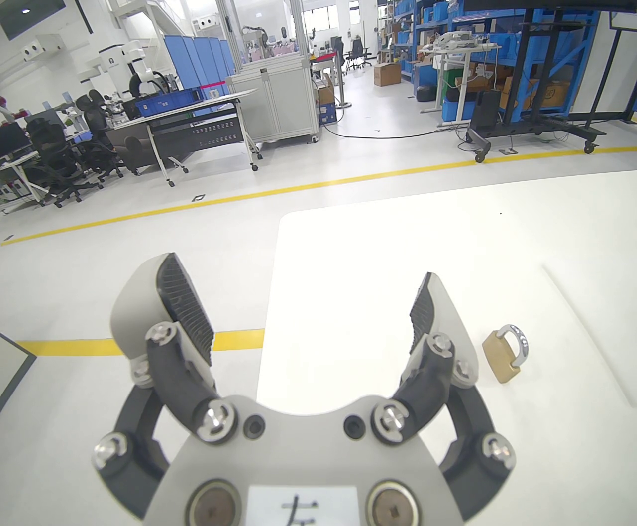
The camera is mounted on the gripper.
Q: What's the camera depth reading for the tabletop at (398, 239), in meters?
A: about 0.41 m
Q: What's the camera depth reading for point (339, 306), in meters?
A: about 0.34 m
Q: What's the camera depth reading for point (518, 152), in meters?
A: about 1.99 m
Q: What's the camera depth reading for point (561, 154), in meters?
A: about 1.88 m
Q: What's the camera depth reading for point (454, 114), in meters?
A: about 2.64 m
Q: What's the camera depth reading for point (299, 336), in meters?
A: about 0.32 m
Q: What's the z-distance of point (275, 124) from the camera, in meters?
A: about 2.91 m
Q: What's the straight distance from the tabletop at (398, 239) over to point (454, 114), in meters?
A: about 3.19 m
